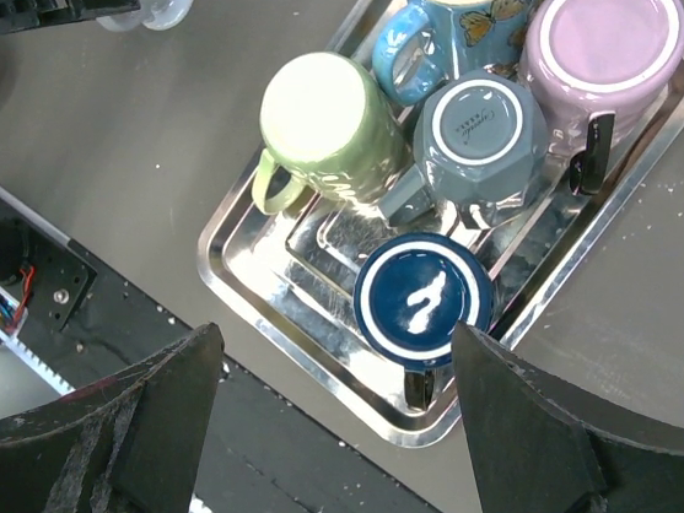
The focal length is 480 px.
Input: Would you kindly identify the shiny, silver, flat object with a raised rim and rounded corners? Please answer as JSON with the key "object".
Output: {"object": "tray"}
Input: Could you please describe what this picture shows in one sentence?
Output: Several upside-down mugs in different colours sit on a shiny metal tray on a grey surface, with dark gripper fingers visible at the bottom of the view.
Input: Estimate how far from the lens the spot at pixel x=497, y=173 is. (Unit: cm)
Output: 26 centimetres
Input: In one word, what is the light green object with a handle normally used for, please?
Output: Drinking
